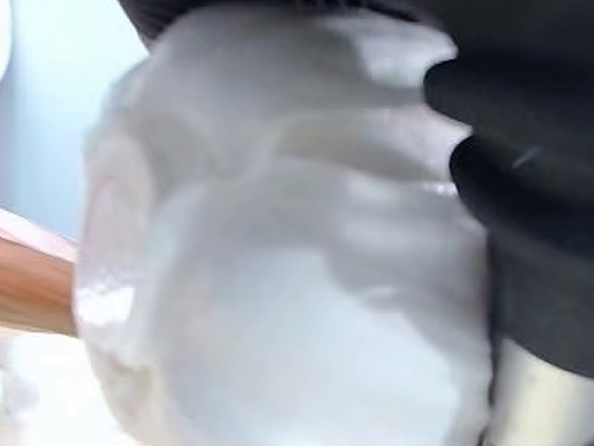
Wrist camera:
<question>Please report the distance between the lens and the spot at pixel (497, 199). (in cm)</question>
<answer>6.2cm</answer>
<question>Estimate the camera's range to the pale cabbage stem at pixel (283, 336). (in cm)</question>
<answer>7.8cm</answer>
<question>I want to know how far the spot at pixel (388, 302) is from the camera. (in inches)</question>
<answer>3.0in</answer>
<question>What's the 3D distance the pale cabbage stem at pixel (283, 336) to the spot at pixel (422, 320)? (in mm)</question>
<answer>23mm</answer>
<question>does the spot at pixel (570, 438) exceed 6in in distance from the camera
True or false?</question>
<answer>False</answer>
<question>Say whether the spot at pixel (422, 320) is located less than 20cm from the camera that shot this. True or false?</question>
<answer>True</answer>
